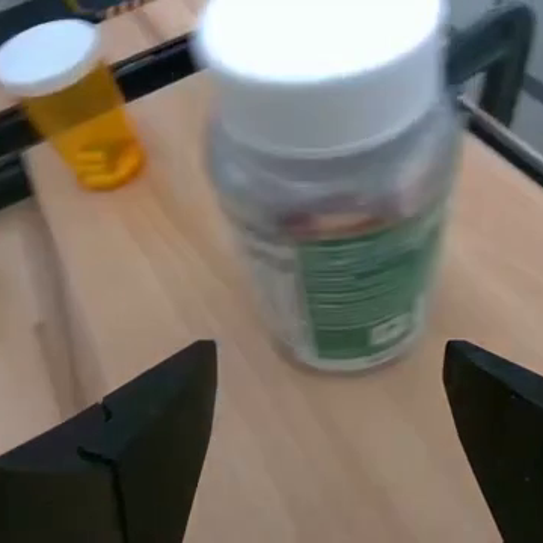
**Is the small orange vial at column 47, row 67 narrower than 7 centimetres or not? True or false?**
true

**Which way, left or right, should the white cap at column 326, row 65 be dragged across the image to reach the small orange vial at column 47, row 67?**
left

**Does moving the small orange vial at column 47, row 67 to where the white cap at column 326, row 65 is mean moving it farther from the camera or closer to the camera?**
closer

